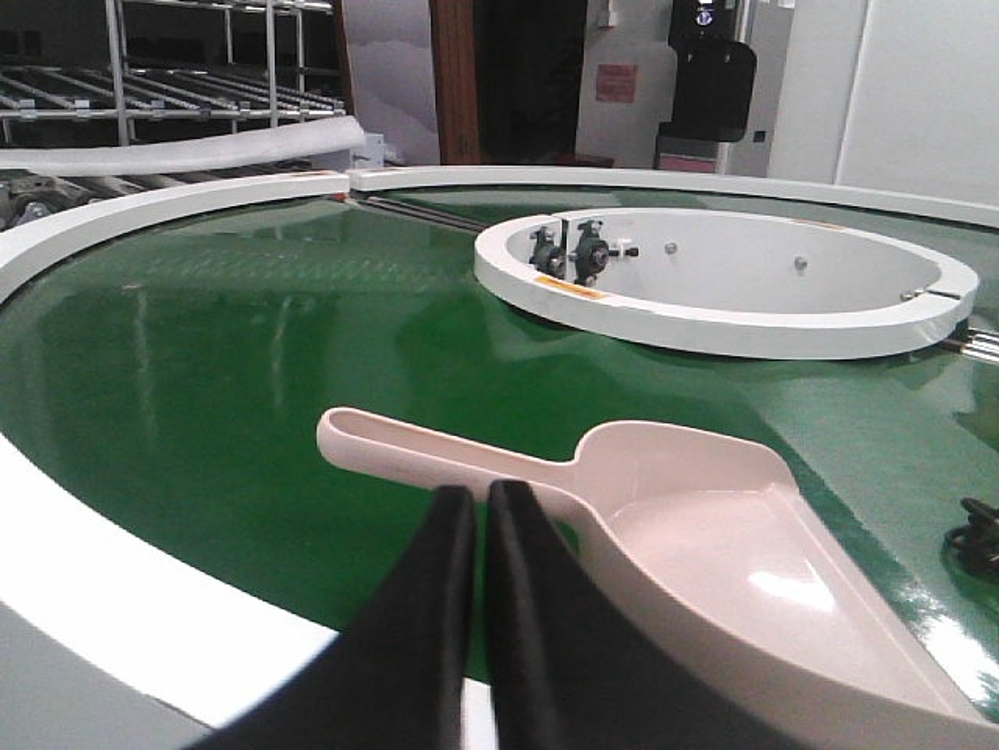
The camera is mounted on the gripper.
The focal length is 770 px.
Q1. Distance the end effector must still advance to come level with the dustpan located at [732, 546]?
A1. Approx. 252 mm

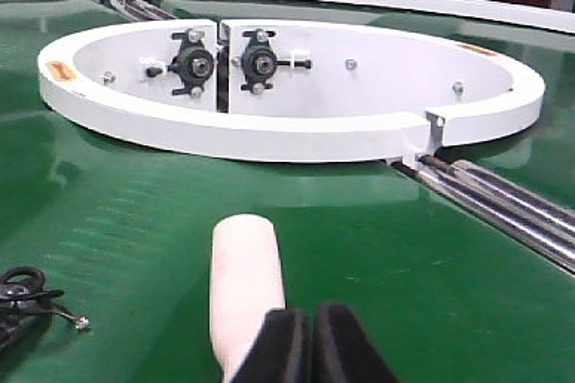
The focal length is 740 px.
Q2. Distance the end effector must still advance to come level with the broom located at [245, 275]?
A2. Approx. 249 mm

